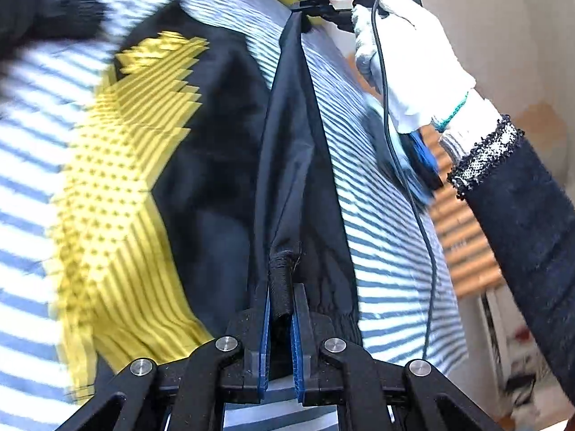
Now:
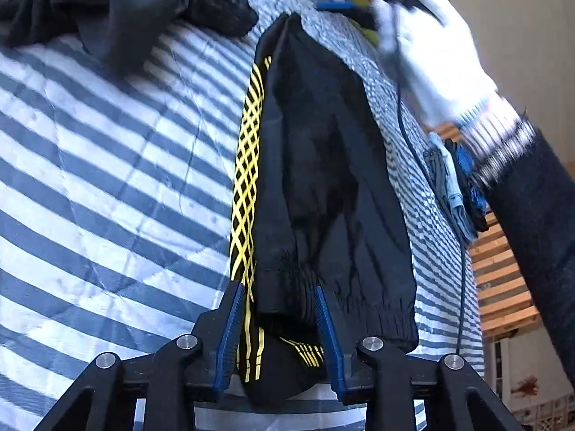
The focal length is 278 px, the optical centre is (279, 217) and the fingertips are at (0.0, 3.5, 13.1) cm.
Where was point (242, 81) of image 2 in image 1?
[88, 83]
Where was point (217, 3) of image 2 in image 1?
[58, 11]
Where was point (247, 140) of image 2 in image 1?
[81, 149]
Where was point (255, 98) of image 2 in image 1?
[102, 98]
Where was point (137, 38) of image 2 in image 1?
out of view
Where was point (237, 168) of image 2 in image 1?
[64, 184]
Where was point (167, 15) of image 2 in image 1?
out of view
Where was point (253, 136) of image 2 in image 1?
[89, 143]
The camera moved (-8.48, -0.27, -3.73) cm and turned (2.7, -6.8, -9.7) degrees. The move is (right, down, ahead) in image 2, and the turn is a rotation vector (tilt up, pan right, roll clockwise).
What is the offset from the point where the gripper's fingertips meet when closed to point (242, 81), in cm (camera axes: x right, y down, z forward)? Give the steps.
Match in image 1: (88, 83)
Lens distortion: too large to triangulate
Estimated depth ≈ 23.3 cm
Right of the camera ≈ -3.4 cm
Down from the camera ≈ -12.5 cm
From the fingertips = (right, down, depth) - fingertips = (-3.4, -12.5, 23.3) - (0.0, 3.5, 13.1) = (-3.4, -16.0, 10.2) cm
Between the fingers? no
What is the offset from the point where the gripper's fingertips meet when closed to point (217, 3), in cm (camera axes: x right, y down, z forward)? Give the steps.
Match in image 1: (58, 11)
Lens distortion: too large to triangulate
Estimated depth ≈ 20.0 cm
Right of the camera ≈ -5.8 cm
Down from the camera ≈ -20.2 cm
From the fingertips = (right, down, depth) - fingertips = (-5.8, -20.2, 20.0) - (0.0, 3.5, 13.1) = (-5.8, -23.7, 6.9) cm
Between the fingers? no
